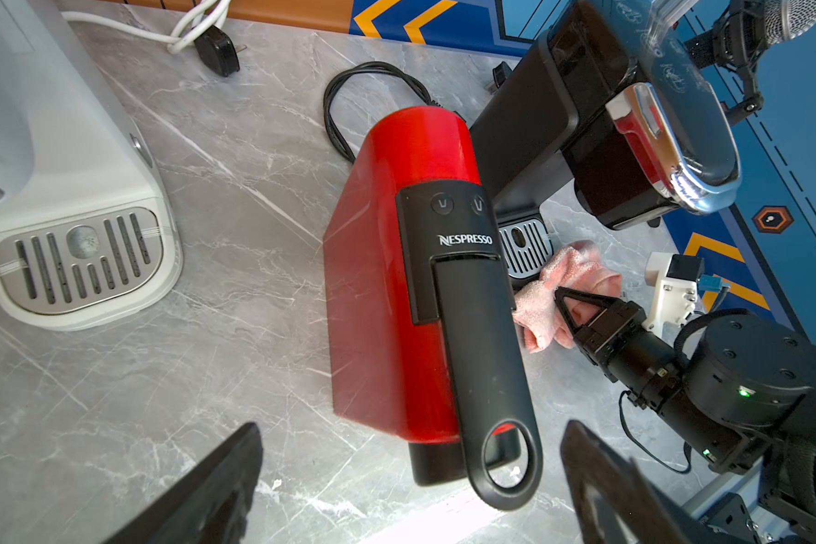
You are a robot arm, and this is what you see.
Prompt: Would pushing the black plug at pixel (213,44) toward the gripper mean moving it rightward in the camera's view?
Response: yes

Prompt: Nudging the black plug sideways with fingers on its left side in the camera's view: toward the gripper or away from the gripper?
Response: toward the gripper

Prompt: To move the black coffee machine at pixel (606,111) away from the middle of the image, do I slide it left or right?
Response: right

